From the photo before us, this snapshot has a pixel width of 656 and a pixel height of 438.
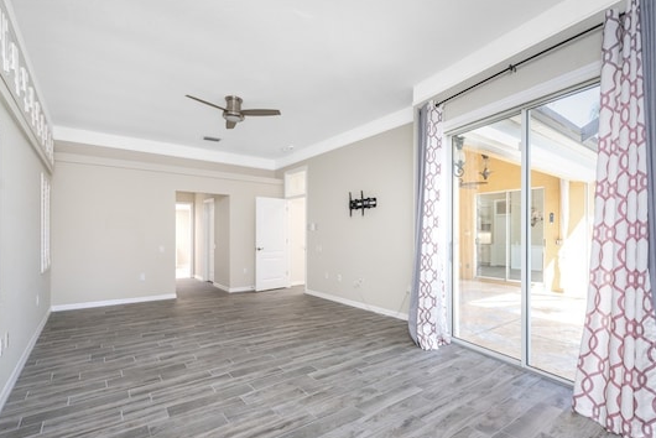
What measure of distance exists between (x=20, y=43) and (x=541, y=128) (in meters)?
4.92

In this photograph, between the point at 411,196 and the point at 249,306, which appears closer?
the point at 411,196

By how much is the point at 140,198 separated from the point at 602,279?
6548 mm

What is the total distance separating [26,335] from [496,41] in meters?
5.41

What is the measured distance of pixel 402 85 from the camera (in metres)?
4.03

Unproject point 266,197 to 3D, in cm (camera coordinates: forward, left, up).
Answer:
(743, 143, 48)

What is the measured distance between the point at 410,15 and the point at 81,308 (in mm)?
6220

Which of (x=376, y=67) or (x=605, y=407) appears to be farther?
(x=376, y=67)

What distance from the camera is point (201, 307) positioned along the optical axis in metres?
5.40

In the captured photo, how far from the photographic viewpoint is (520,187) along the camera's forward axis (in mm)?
3200

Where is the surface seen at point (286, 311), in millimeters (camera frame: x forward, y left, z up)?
(5171, 687, -1529)

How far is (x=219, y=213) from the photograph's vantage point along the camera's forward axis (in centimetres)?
750

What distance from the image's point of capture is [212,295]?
6.54m

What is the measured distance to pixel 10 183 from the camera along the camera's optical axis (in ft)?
8.41

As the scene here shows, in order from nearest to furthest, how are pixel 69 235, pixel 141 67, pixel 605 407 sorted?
pixel 605 407, pixel 141 67, pixel 69 235

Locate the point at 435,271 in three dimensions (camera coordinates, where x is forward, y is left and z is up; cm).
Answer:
(364, -122, -61)

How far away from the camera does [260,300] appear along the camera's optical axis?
6.08m

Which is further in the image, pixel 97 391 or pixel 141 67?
pixel 141 67

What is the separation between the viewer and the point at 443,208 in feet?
12.5

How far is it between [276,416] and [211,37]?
324 cm

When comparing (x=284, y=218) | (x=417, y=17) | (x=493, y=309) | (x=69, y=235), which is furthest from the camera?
(x=284, y=218)

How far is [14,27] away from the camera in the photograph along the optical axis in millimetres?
2682

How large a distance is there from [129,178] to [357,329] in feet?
15.8
